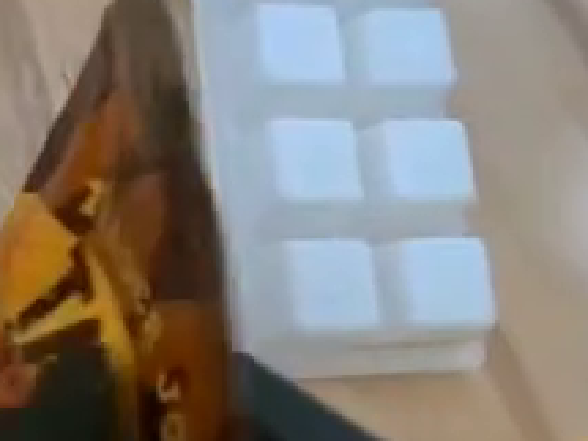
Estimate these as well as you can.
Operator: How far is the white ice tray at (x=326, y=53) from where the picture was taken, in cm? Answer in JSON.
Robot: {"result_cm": 23}
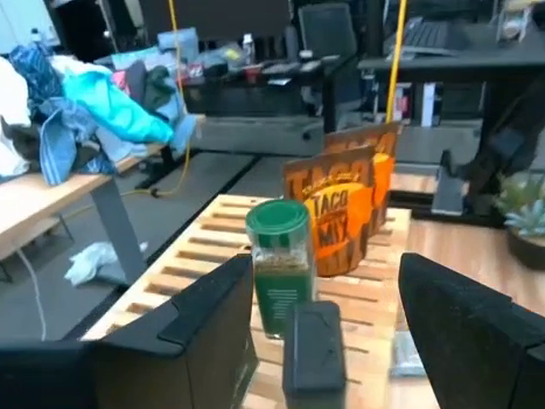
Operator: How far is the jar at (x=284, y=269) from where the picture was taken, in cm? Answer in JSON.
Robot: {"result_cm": 27}
